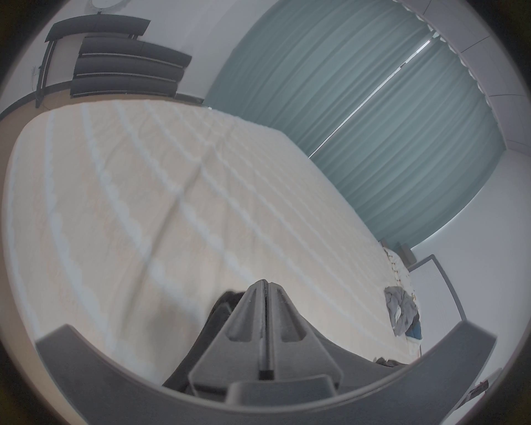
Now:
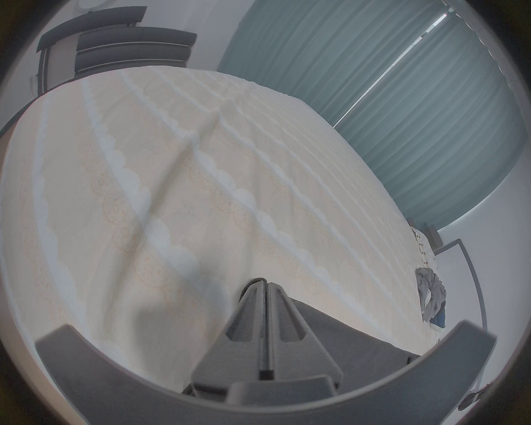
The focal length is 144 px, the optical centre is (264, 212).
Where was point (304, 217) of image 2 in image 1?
[263, 254]
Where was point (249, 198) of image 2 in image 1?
[219, 241]
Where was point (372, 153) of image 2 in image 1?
[346, 181]
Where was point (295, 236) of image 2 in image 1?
[254, 270]
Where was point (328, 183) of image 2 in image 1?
[291, 221]
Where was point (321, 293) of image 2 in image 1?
hidden
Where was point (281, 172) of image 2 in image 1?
[248, 216]
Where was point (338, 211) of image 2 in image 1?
[296, 246]
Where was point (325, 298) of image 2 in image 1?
hidden
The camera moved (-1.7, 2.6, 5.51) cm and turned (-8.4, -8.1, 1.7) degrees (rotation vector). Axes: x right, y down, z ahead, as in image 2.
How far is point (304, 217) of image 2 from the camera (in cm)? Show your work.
Match in image 1: (263, 254)
Lens distortion: small
Without the rotation = (263, 254) rotated by (8.4, 8.1, -1.7) degrees = (284, 232)
Shift in x = 284 - 304 = -20 px
Pixels from centre = 284 - 264 = 20 px
Depth = (focal length * move right - pixels from centre * move ahead) / shift = (144 * (-1.7) - 20 * 5.51) / (-20) = (-244.8 - 110.2) / (-20) = -355 / (-20) = 17.8 cm
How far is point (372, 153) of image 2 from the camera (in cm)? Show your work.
Match in image 1: (346, 181)
Lens distortion: too large to triangulate
Depth by eye ~ 112.0 cm
